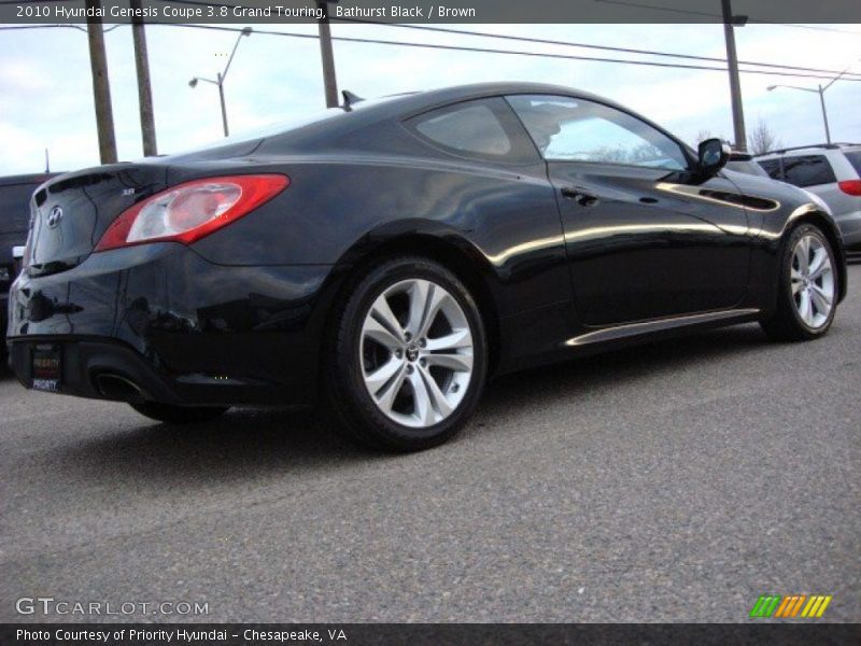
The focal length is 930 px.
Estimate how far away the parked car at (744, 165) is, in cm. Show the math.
Edge pixels: (725, 166), (768, 174)
True span ≈ 39.7 cm
Span in pixels = √((768 − 725)² + (174 − 166)²) = 44 px
Distance = focal length × true span / span in pixels = 930 × 39.7 / 44 = 839.1 cm
